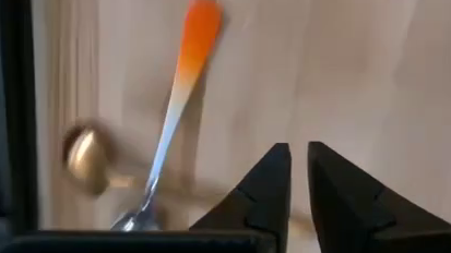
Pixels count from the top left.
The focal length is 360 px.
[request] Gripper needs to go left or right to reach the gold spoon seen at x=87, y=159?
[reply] Left.
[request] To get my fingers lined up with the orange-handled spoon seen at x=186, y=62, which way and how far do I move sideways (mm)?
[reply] Left by 49 millimetres.
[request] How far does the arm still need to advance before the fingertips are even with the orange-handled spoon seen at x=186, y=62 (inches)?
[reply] 2.5 inches.
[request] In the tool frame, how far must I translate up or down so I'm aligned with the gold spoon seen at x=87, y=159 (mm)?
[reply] Down by 40 millimetres.
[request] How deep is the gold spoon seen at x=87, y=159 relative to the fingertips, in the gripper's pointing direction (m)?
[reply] 0.070 metres.
